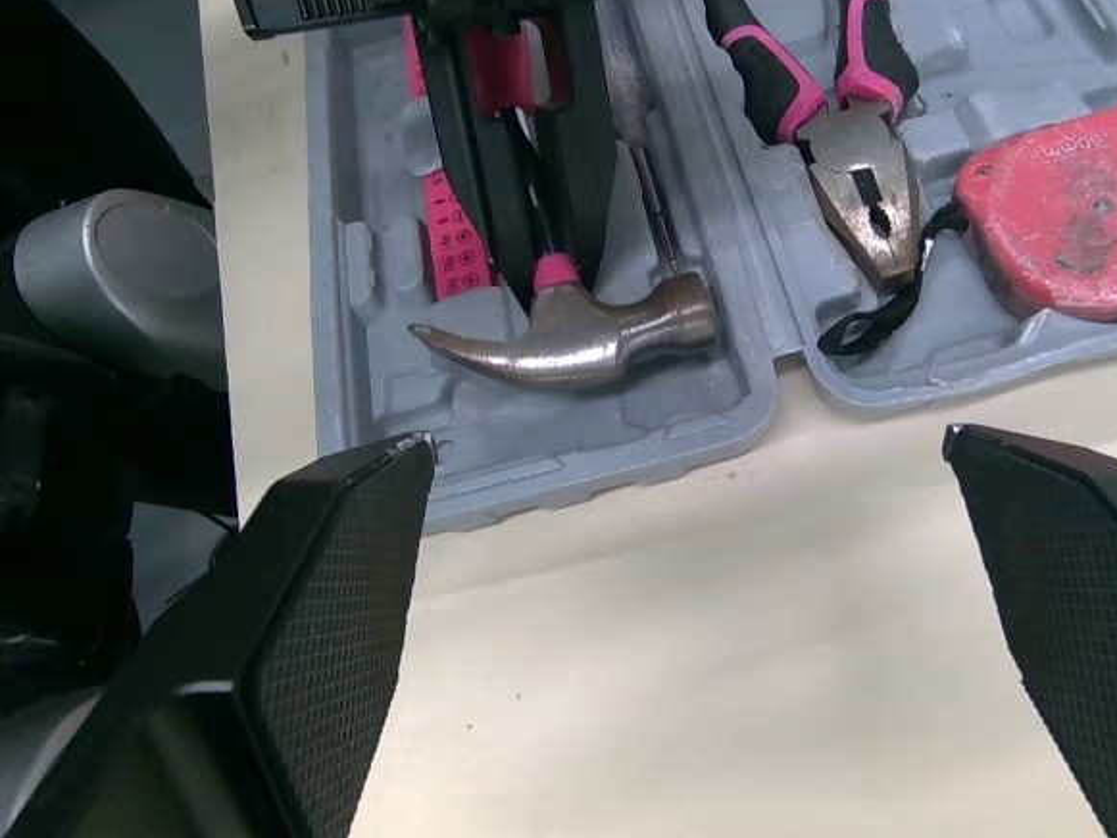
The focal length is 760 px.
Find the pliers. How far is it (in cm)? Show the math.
Position in the image: (860, 175)
Opposite edges: (765, 141), (916, 74)
Size in pixels = √((916 − 765)² + (141 − 74)²) = 165 px
Real size ≈ 4.6 cm
Distance from the camera = focal length × real size / size in pixels = 760 × 4.6 / 165 = 21.2 cm
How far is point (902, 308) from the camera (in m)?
0.195
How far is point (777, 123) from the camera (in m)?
0.218
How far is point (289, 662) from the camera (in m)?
0.060
